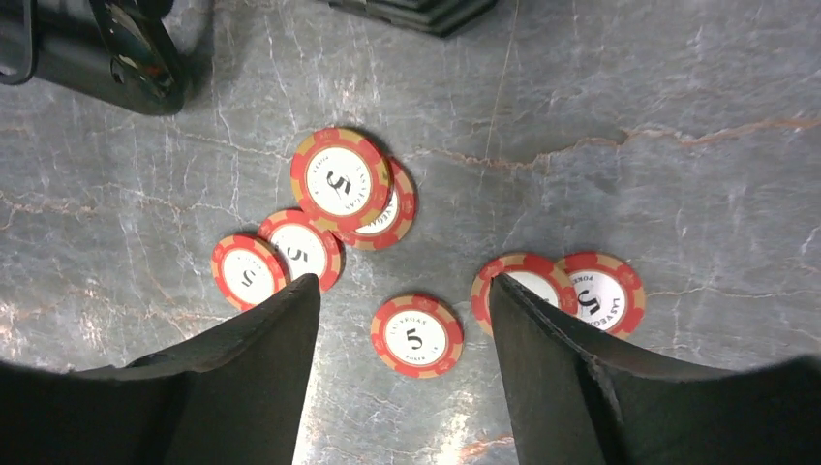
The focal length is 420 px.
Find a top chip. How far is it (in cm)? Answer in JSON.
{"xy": [340, 173], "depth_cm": 15.8}
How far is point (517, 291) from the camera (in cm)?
12.2
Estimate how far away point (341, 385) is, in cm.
19.9
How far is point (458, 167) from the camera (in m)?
0.15
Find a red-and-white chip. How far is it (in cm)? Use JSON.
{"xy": [306, 244], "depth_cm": 17.6}
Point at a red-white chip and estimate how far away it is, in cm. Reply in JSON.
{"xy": [246, 266], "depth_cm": 18.3}
